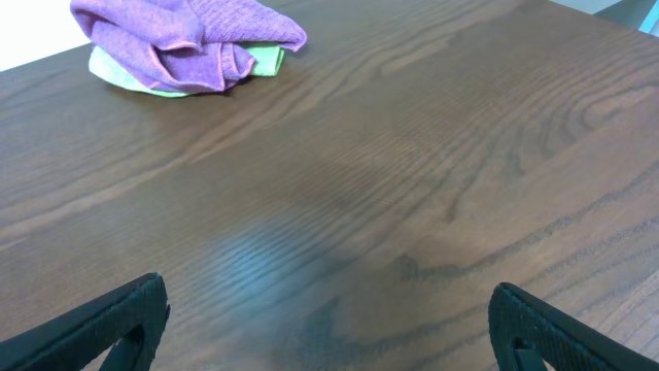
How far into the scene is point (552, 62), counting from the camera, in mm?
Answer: Maybe 353 mm.
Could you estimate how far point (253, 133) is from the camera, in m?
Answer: It's roughly 0.327 m from the lens.
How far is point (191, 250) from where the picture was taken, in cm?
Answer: Point (191, 250) sits about 24.9 cm away.
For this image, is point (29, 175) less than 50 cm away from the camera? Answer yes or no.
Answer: Yes.
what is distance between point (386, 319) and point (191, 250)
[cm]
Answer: 14.9 cm or so.
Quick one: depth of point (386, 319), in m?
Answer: 0.205 m or so.
